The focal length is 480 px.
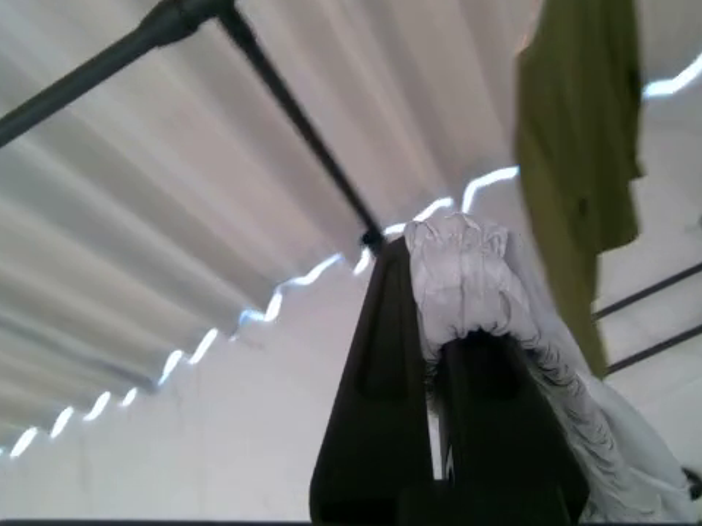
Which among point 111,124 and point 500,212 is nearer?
point 111,124

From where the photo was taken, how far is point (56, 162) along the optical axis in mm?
1165

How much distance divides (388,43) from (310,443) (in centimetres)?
113.5

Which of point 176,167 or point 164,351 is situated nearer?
point 176,167

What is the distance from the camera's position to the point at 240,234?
60.23 inches

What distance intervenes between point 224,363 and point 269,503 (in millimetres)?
545

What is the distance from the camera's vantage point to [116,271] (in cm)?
142.5

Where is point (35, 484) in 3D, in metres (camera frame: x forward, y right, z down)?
(1.865, -1.206, 0.851)

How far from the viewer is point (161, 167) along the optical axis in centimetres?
128.6

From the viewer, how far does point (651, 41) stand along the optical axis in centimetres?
135.0

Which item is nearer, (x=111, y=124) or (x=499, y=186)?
(x=111, y=124)

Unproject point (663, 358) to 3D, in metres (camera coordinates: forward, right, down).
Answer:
(1.100, 0.756, 0.232)

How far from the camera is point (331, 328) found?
161.3cm

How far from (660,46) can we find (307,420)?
1.566m

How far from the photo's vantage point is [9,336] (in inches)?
58.56

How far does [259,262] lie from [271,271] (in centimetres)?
6.3

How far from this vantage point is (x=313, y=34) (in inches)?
45.43

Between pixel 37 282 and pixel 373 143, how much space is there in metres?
1.044

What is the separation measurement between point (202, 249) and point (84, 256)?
1.046 ft

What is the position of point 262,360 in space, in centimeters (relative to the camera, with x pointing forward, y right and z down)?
(167.6, -30.7, 34.0)

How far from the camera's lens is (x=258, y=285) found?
66.93 inches
